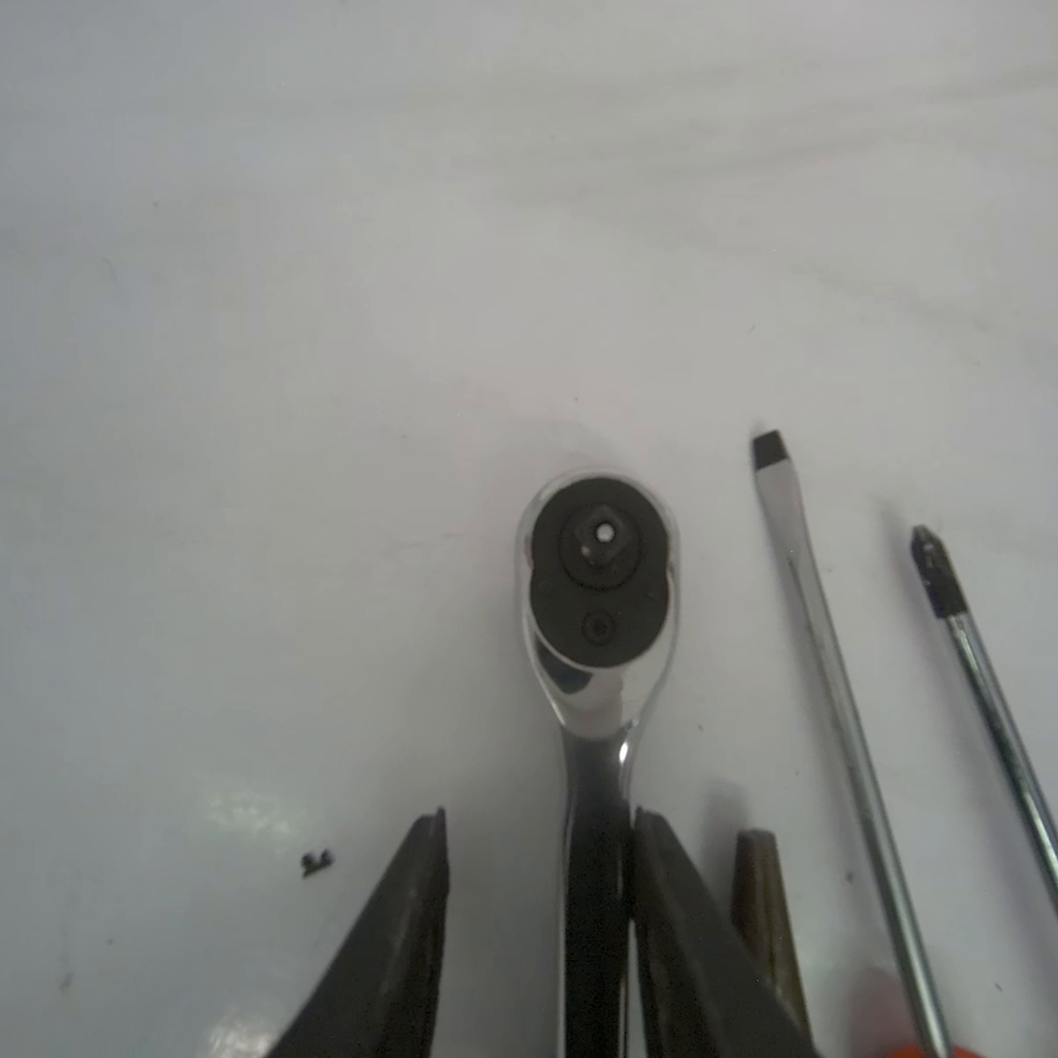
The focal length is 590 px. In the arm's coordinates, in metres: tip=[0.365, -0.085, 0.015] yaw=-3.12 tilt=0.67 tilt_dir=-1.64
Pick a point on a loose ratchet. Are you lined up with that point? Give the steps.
Loose ratchet: at (599, 588)
Spot straight below the gripper: (532, 842)
Gap right in the image ≈ 0.010 m
Gap up in the image ≈ 0.039 m
Image right, in the arm's axes = (cos(yaw), sin(yaw)) = (cos(-3.12), sin(-3.12)) = (-1.000, -0.022)
Image up, in the arm's axes = (-sin(yaw), cos(yaw)) = (0.022, -1.000)
Move = gap right × image right + gap up × image up = 0.010 × (-1.000, -0.022) + 0.039 × (0.022, -1.000) = (-0.009, -0.039) m
New position = tip + move = (0.365, -0.085) + (-0.009, -0.039) = (0.356, -0.124) m
Length of the move = √((-0.009)² + (-0.039)²) = 0.040 m
Lined up (within 0.02 m)? 0.040 ≥ 0.02, so no
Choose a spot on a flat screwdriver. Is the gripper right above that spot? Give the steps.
Flat screwdriver: at (820, 659)
Spot straight below the gripper: (532, 842)
Gap right in the image ≈ 0.054 m
Gap up in the image ≈ 0.029 m
Image right, in the arm's axes = (cos(yaw), sin(yaw)) = (cos(-3.12), sin(-3.12)) = (-1.000, -0.022)
Image up, in the arm's axes = (-sin(yaw), cos(yaw)) = (0.022, -1.000)
Move = gap right × image right + gap up × image up = 0.054 × (-1.000, -0.022) + 0.029 × (0.022, -1.000) = (-0.053, -0.030) m
New position = tip + move = (0.365, -0.085) + (-0.053, -0.030) = (0.312, -0.115) m
Length of the move = √((-0.053)² + (-0.030)²) = 0.061 m
Lined up (within 0.02 m)? 0.061 ≥ 0.02, so no
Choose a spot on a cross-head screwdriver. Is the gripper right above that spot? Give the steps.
Cross-head screwdriver: at (1005, 733)
Spot straight below the gripper: (532, 842)
Gap right in the image ≈ 0.084 m
Gap up in the image ≈ 0.016 m
Image right, in the arm's axes = (cos(yaw), sin(yaw)) = (cos(-3.12), sin(-3.12)) = (-1.000, -0.022)
Image up, in the arm's axes = (-sin(yaw), cos(yaw)) = (0.022, -1.000)
Move = gap right × image right + gap up × image up = 0.084 × (-1.000, -0.022) + 0.016 × (0.022, -1.000) = (-0.084, -0.018) m
New position = tip + move = (0.365, -0.085) + (-0.084, -0.018) = (0.281, -0.103) m
Length of the move = √((-0.084)² + (-0.018)²) = 0.086 m
Lined up (within 0.02 m)? 0.086 ≥ 0.02, so no
